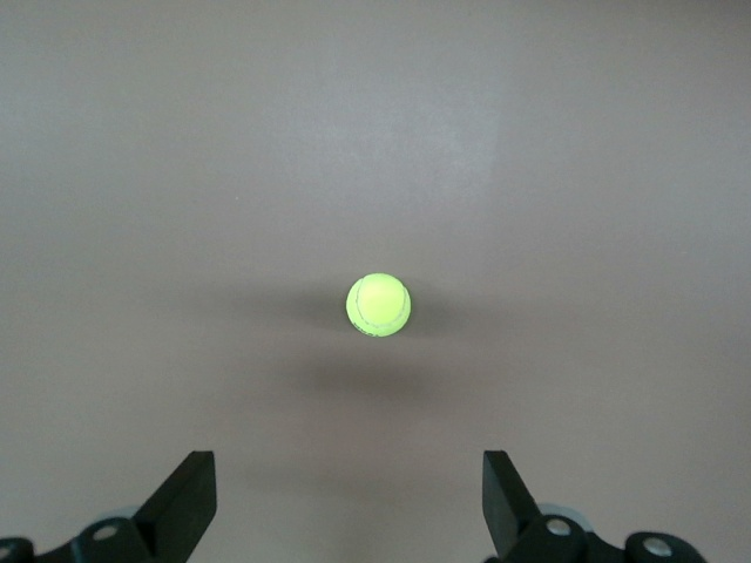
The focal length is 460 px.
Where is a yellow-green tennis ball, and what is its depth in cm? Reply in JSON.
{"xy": [379, 305], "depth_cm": 46.0}
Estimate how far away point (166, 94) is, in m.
0.475
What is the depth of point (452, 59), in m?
0.466
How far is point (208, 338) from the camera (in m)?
0.518
